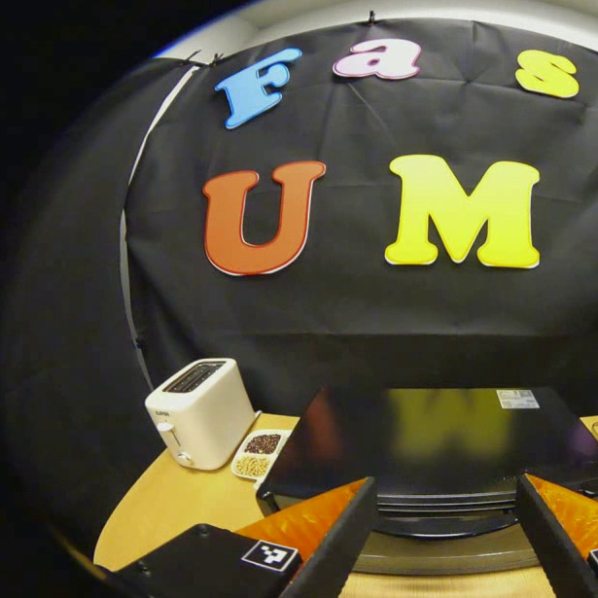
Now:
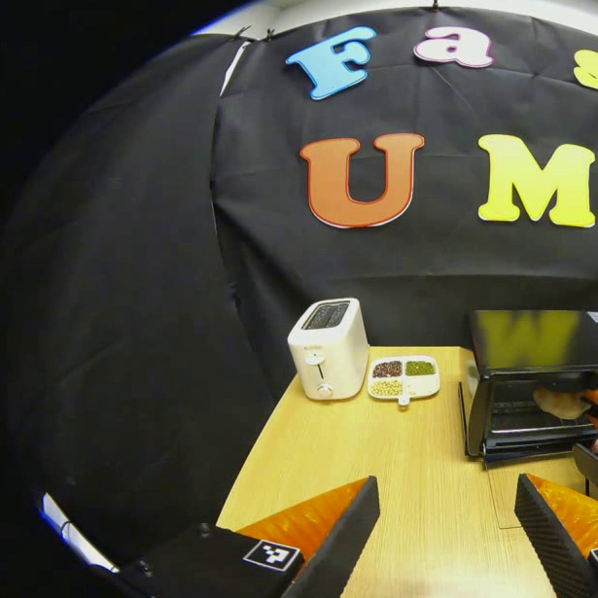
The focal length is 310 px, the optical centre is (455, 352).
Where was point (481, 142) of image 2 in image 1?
[393, 166]
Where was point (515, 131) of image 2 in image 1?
[437, 150]
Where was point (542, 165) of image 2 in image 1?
[468, 190]
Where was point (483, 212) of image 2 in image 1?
[391, 254]
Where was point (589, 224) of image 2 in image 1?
[532, 263]
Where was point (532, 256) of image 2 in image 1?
[455, 308]
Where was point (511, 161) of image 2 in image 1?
[429, 187]
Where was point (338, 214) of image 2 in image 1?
[231, 259]
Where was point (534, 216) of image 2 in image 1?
[457, 256]
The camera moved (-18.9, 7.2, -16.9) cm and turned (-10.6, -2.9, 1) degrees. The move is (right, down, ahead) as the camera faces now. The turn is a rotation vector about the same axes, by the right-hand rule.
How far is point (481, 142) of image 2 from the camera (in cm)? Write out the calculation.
Match in image 1: (393, 166)
Lens distortion: too large to triangulate
Estimated depth ≈ 64.0 cm
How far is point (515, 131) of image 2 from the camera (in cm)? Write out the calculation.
Match in image 1: (437, 150)
Lens distortion: too large to triangulate
Estimated depth ≈ 62.3 cm
